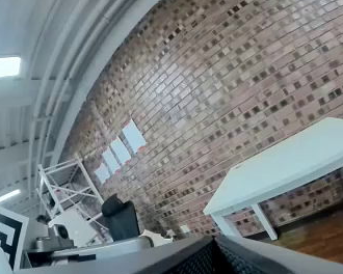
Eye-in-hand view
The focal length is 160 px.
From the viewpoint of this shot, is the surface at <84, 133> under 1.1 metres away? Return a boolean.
False

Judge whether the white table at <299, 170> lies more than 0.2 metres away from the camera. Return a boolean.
True

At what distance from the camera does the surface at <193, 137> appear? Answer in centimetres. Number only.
128.1

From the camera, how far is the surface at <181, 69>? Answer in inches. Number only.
49.3

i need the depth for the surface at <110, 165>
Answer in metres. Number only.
1.987

